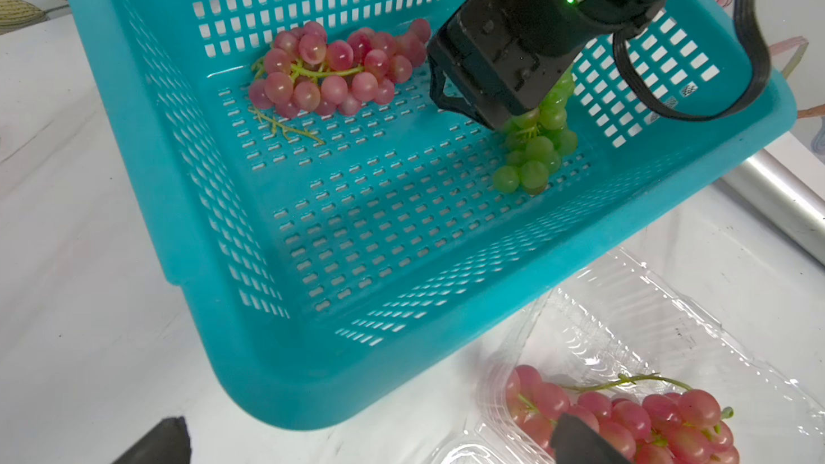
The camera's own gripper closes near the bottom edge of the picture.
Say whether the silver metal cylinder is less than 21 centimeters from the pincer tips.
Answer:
no
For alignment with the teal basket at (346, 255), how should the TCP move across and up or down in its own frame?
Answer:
left by 1.8 centimeters, down by 3.8 centimeters
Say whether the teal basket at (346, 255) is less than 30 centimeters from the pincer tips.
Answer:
yes
